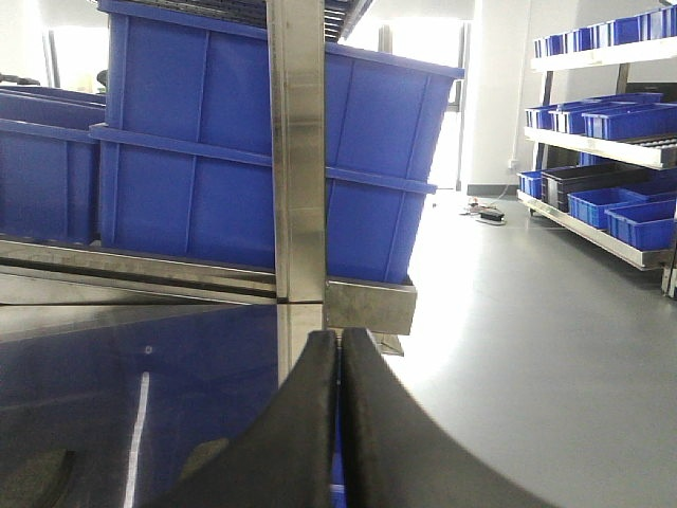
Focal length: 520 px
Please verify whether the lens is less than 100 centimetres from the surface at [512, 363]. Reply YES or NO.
NO.
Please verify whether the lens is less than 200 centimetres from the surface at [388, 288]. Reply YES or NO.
YES.
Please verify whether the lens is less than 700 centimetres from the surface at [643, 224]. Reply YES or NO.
YES.
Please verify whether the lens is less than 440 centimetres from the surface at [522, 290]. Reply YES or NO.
YES.
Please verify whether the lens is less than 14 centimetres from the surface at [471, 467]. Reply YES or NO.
YES.
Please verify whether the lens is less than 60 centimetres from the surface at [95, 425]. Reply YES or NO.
YES.
